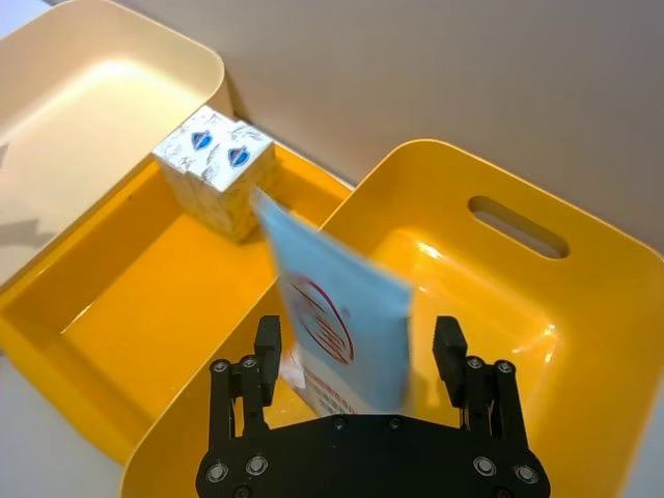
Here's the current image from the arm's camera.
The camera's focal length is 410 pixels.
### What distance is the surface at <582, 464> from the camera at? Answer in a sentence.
Its depth is about 22.9 cm.

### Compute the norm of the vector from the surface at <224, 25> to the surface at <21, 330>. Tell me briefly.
Around 29.6 cm, point to point.

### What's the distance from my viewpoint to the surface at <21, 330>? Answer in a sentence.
That's 28.9 cm.

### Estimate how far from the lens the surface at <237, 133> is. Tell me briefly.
Around 31.7 cm.

